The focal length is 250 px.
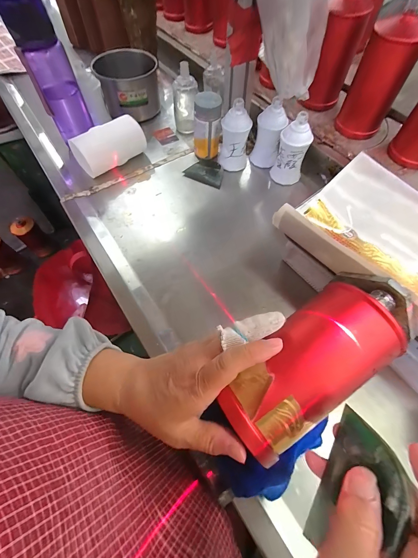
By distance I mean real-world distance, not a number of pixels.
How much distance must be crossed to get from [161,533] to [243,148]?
558 millimetres

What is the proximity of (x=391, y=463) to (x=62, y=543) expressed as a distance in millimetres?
209

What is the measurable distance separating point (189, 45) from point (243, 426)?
925 mm

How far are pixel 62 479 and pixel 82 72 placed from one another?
2.110 ft

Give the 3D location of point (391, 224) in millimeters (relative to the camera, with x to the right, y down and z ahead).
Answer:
(280, -84, 386)

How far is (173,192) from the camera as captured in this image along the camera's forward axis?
1.641ft

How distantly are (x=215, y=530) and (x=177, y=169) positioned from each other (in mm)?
552

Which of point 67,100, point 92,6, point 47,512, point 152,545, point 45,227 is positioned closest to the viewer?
point 47,512

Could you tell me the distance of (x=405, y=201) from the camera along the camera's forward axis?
0.394 metres

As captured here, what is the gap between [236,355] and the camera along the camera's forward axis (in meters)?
0.196

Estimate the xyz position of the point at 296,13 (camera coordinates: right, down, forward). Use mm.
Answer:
(108, -330, 312)

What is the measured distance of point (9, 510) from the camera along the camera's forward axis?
13.6 cm

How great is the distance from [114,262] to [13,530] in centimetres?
32.0

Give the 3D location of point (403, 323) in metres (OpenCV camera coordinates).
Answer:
(0.200, 0.046, 0.259)

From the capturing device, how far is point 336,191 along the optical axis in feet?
1.324

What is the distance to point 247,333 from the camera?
0.218m

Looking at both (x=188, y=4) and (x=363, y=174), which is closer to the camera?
(x=363, y=174)

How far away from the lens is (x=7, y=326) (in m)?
0.282

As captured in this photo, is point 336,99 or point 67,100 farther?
point 336,99

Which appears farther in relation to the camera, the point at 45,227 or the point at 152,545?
the point at 45,227

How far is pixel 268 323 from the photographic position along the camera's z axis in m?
0.220

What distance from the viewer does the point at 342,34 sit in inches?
17.78

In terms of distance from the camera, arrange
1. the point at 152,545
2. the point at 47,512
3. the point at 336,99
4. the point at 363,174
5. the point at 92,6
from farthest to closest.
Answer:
1. the point at 92,6
2. the point at 336,99
3. the point at 363,174
4. the point at 152,545
5. the point at 47,512
